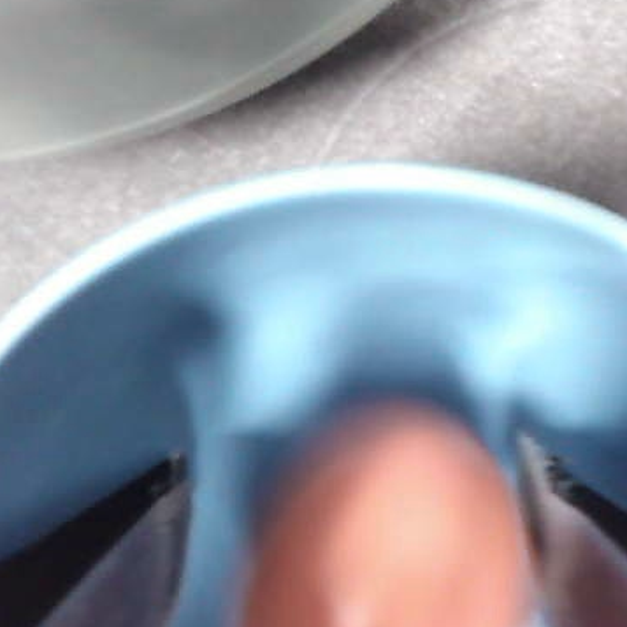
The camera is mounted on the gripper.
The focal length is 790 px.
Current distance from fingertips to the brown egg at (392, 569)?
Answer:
25 mm
